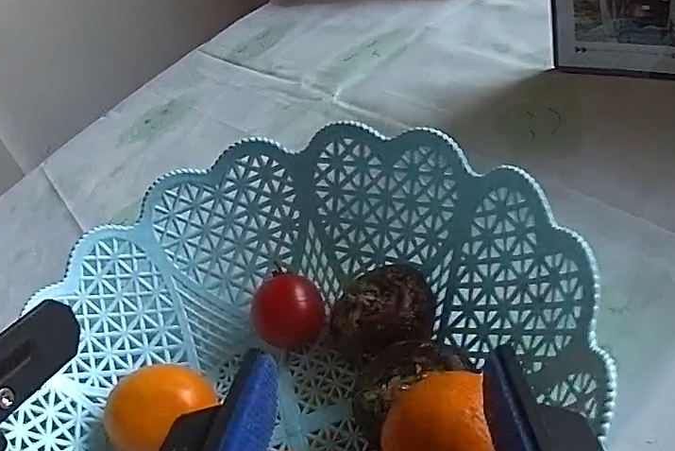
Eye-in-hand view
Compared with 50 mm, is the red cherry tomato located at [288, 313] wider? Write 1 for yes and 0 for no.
0
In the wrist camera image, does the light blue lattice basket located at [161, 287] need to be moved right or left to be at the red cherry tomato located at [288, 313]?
right
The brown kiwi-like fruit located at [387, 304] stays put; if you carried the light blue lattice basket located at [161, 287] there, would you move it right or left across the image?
right
